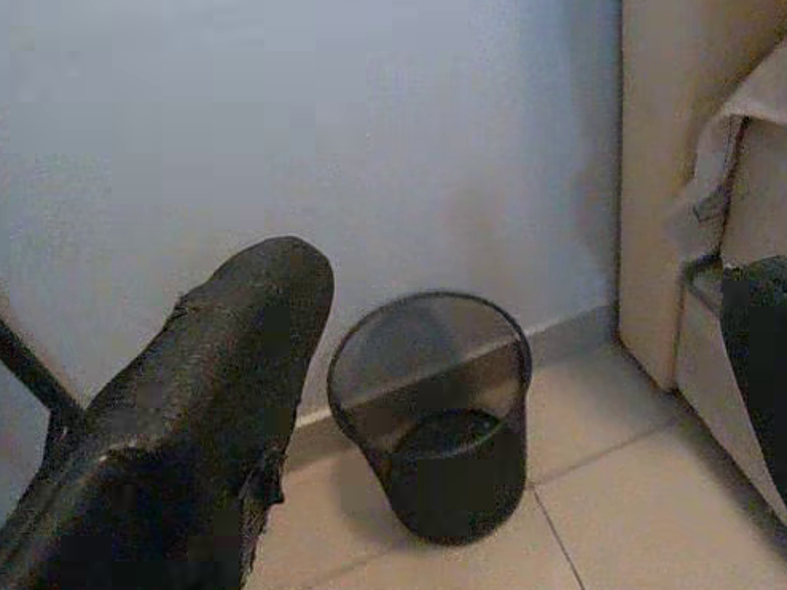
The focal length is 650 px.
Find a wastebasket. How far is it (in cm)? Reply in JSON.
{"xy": [434, 412], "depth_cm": 97.8}
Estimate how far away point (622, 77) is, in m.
0.837
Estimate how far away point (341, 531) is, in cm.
89.2
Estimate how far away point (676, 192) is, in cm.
73.3
